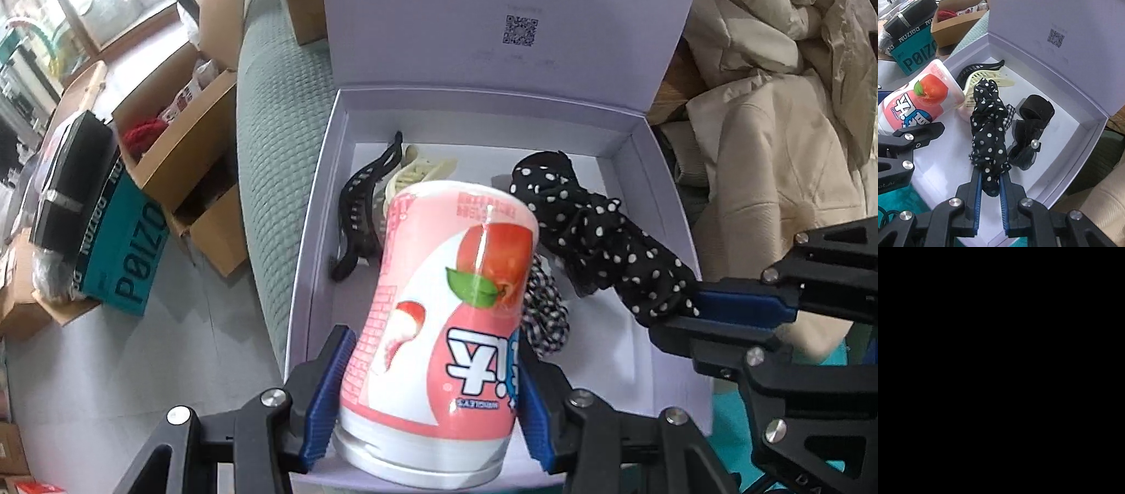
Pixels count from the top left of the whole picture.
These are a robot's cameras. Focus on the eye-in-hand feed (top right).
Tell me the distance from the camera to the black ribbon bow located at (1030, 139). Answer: It's 8 in away.
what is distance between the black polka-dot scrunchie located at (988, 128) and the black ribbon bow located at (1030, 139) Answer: It's about 3 in.
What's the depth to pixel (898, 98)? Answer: Approximately 4 in.
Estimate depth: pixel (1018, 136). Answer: 8 in from the camera.
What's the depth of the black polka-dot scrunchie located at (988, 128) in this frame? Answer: It's 5 in away.
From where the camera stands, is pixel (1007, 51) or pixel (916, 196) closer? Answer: It's pixel (916, 196).
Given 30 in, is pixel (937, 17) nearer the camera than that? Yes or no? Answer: Yes
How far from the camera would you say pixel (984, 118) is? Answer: Its depth is about 5 in.
